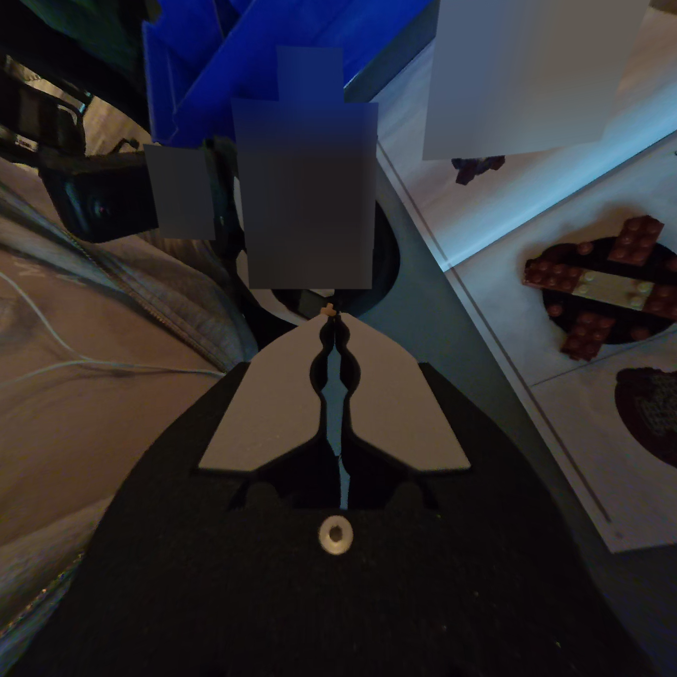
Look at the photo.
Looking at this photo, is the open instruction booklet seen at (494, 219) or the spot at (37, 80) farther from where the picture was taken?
The spot at (37, 80)

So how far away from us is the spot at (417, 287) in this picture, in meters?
0.237m

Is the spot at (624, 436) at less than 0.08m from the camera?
No

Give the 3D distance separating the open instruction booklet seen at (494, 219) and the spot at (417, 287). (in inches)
2.8in

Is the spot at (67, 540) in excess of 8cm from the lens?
Yes

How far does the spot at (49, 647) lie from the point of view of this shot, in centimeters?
4.1cm

